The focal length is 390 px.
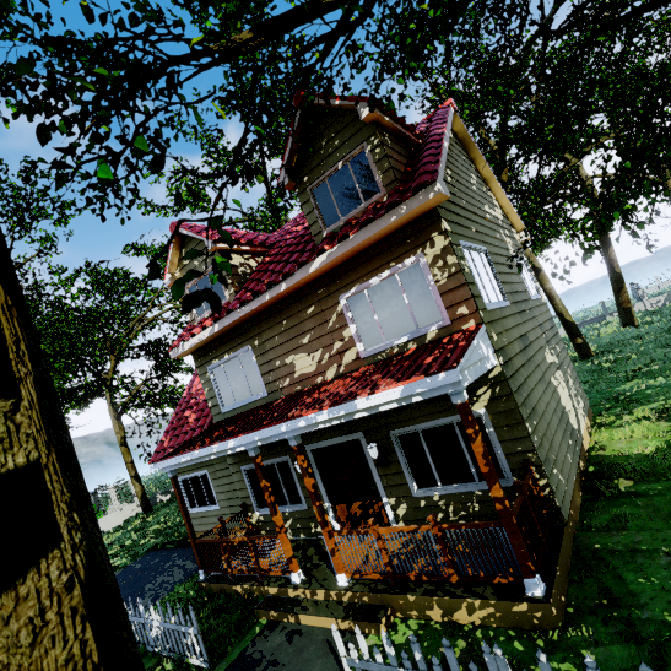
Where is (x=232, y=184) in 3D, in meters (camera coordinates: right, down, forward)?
(-0.72, -1.04, 2.73)

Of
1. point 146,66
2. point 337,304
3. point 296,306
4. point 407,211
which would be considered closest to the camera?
point 146,66

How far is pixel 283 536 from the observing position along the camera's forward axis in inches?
298

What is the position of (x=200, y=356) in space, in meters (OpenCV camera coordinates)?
(-3.98, 0.62, 11.30)

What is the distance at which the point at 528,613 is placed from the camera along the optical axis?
16.4ft

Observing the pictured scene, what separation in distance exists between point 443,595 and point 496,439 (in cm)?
265

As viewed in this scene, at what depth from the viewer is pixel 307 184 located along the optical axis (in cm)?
853

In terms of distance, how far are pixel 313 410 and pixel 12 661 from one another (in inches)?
197

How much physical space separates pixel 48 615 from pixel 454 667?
3.83 metres

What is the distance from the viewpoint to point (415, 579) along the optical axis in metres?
6.05

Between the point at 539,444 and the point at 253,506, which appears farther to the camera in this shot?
the point at 253,506

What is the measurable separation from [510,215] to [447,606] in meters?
11.6

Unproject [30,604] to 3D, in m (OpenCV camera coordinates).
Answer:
(-1.49, 1.31, 1.78)

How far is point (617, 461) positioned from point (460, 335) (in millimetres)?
5446

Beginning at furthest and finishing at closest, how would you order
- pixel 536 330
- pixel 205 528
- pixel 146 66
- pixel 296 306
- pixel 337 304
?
pixel 205 528 → pixel 536 330 → pixel 296 306 → pixel 337 304 → pixel 146 66

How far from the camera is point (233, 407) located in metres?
10.7

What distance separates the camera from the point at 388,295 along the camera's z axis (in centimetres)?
784

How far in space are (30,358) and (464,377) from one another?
4.72 m

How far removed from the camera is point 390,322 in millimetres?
7869

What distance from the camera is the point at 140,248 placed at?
141 ft

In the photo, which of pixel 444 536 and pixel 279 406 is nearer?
pixel 444 536

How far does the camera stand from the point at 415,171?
7.74 meters

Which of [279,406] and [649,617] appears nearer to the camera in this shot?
[649,617]
